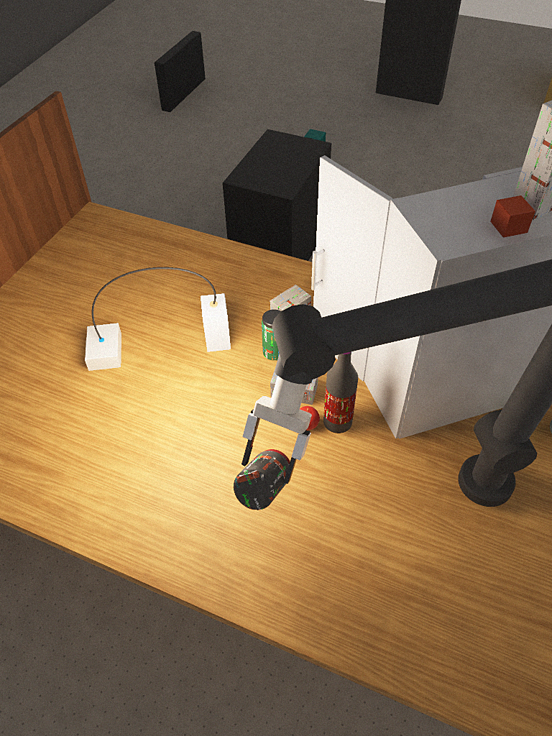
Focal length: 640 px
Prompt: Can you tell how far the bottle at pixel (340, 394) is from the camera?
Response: about 1.53 m

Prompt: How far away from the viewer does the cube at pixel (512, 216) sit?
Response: about 1.19 m

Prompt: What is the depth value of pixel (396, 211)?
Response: about 1.30 m

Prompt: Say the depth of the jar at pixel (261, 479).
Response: about 1.24 m

